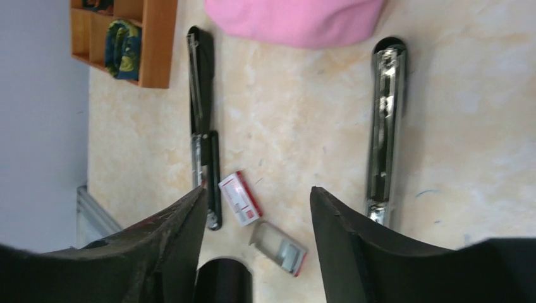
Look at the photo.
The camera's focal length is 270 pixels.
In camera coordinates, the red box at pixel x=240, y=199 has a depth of 36.6 centimetres.
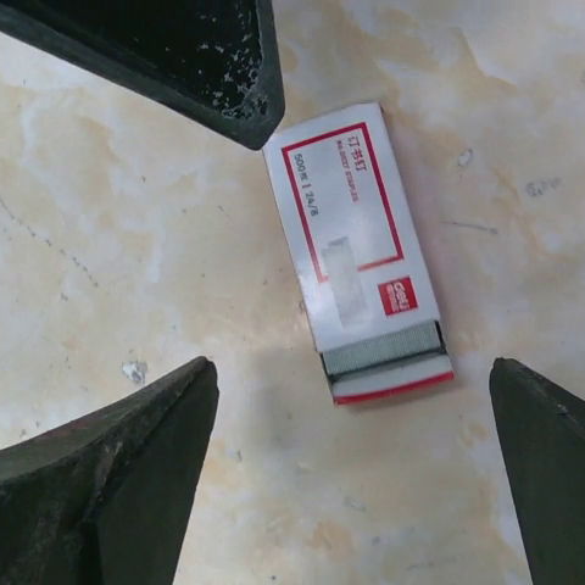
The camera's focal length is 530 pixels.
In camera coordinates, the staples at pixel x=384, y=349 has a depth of 15.9 centimetres.
